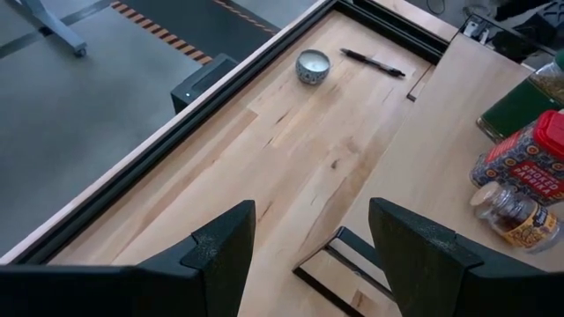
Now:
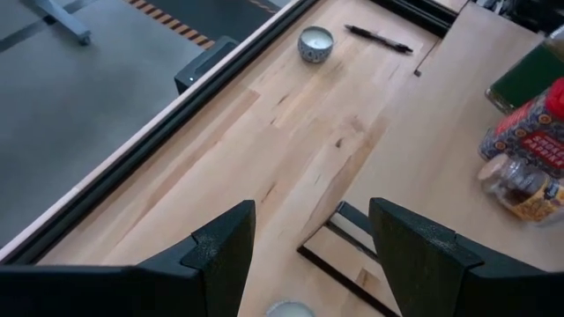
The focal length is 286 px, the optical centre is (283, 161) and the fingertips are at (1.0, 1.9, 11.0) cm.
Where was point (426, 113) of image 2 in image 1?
[421, 139]
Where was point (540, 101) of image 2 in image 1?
[528, 132]
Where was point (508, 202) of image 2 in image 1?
[500, 229]
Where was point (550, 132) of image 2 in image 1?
[537, 162]
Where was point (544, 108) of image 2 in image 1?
[531, 140]
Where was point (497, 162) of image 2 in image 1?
[488, 189]
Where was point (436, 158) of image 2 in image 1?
[431, 183]
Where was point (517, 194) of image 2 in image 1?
[509, 220]
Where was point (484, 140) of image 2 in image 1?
[475, 167]
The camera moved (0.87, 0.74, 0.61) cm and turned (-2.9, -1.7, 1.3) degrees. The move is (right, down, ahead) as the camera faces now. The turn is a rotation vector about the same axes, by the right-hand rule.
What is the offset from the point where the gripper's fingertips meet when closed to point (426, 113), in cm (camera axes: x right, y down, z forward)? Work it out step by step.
Match in image 1: (421, 139)
Lens distortion: small
With the camera's turn undone = (421, 139) rotated by (2.9, 1.7, -1.3) degrees = (432, 121)
Parallax in y = 121 − 113 = 8 px, too small to triangulate
Estimated depth ≈ 30.1 cm
Right of the camera ≈ 15.2 cm
Down from the camera ≈ -5.1 cm
From the fingertips = (right, down, depth) − fingertips = (15.2, -5.1, 30.1) − (1.0, 1.9, 11.0) = (14.2, -7.0, 19.1) cm
Would the fingertips close on that exact spot? no
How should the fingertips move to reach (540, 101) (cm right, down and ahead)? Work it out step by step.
Match in image 1: (528, 132)
Lens distortion: small
With the camera's turn undone = (528, 132) rotated by (2.9, 1.7, -1.3) degrees = (544, 110)
Parallax in y = 110 − 101 = 9 px, too small to triangulate
Estimated depth ≈ 23.1 cm
Right of the camera ≈ 21.0 cm
Down from the camera ≈ -4.9 cm
From the fingertips = (right, down, depth) − fingertips = (21.0, -4.9, 23.1) − (1.0, 1.9, 11.0) = (20.0, -6.8, 12.1) cm
Would the fingertips close on that exact spot? no
